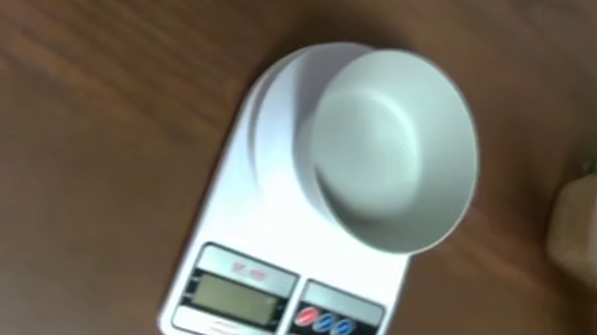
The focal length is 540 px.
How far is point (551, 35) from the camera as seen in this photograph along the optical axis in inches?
19.84

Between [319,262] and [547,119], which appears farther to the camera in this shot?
[547,119]

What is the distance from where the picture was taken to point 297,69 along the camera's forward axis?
0.347 meters

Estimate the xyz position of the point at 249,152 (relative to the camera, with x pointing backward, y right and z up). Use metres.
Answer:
(-0.339, -0.030, 0.009)

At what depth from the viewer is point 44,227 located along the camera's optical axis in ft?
1.012

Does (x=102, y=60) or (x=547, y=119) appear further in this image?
(x=547, y=119)

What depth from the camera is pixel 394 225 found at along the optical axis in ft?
1.131

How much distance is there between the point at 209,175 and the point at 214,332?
98mm

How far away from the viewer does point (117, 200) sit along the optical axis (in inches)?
12.85

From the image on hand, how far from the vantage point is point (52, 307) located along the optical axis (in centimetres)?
30.6

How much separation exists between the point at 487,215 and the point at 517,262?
0.055 meters

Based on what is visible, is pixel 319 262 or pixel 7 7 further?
pixel 319 262

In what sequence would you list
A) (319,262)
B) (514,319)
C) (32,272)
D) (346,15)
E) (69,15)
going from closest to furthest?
(32,272), (69,15), (319,262), (346,15), (514,319)

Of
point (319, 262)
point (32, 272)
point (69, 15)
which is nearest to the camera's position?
point (32, 272)

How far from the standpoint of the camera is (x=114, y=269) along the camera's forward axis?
12.67 inches

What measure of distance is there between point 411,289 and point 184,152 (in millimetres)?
200

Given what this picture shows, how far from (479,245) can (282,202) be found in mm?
198

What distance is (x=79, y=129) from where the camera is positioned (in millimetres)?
322

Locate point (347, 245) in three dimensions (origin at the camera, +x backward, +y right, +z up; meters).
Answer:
(-0.364, 0.034, -0.053)

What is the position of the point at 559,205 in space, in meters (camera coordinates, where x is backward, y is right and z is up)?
(-0.475, 0.237, -0.035)

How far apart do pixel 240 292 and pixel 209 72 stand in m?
0.141

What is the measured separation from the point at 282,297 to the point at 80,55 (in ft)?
0.617

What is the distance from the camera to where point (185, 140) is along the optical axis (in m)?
0.347
